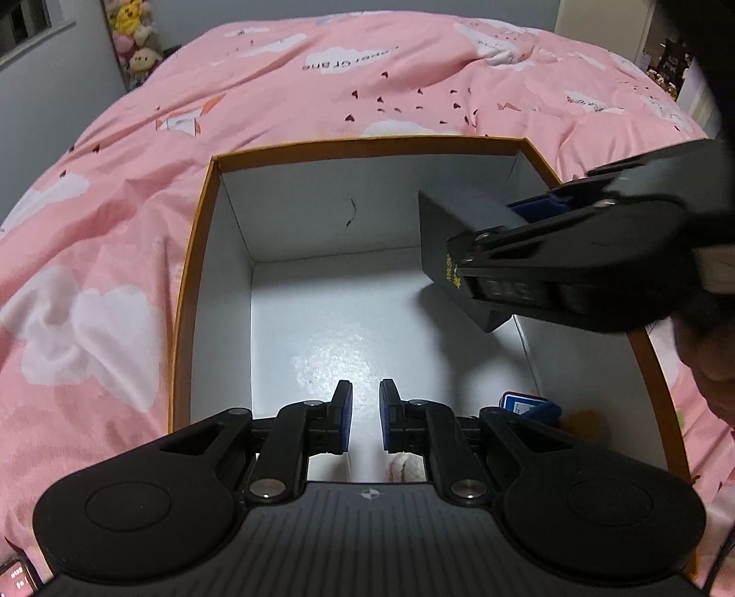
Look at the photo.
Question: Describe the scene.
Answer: A white-lined box with an orange-brown rim sits on pink bedding patterned with clouds and small hearts. A black gripper reaches in from the right with a dark box at its jaws, while another black gripper is at the bottom of the view. A few small items lie in the near part of the box, and plush toys are visible in the background at the top left.

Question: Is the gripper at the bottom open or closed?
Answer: Partly open

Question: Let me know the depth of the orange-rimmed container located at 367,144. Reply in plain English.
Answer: The camera depth at the orange-rimmed container located at 367,144 is 20.0 centimeters.

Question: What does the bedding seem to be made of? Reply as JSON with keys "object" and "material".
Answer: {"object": "bedding", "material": "fabric"}

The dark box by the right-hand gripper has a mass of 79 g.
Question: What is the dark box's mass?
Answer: The dark box has a mass of 79 g.

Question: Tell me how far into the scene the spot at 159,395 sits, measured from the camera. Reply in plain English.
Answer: From where the picture was taken, the spot at 159,395 is about 18.7 centimeters away.

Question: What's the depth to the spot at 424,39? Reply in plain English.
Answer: In camera coordinates, the spot at 424,39 has a depth of 50.2 centimeters.

